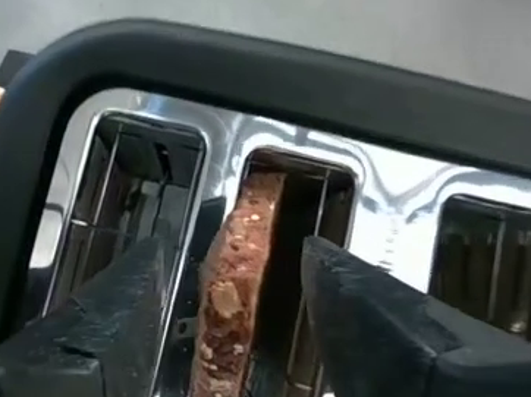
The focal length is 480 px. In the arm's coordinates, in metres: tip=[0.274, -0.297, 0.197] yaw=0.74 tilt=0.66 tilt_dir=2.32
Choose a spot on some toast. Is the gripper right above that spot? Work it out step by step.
Toast: at (229, 305)
Where the gripper would land: (237, 273)
Offset right in the image: about -0.002 m
Offset up in the image: about -0.008 m
Image right, in the arm's axes = (cos(yaw), sin(yaw)) = (cos(0.74), sin(0.74)) = (0.738, 0.674)
Image up, in the arm's axes = (-sin(yaw), cos(yaw)) = (-0.674, 0.738)
Move = offset right * image right + offset up * image up = -0.002 * (0.738, 0.674) + (-0.008) * (-0.674, 0.738) = (0.004, -0.007) m
Target = tip + move = (0.274, -0.297) + (0.004, -0.007) = (0.278, -0.304) m
Length of the move = sqrt(0.004^2 + (-0.007)^2) = 0.008 m
Lined up (within 0.02 m)? 0.008 < 0.02, so yes
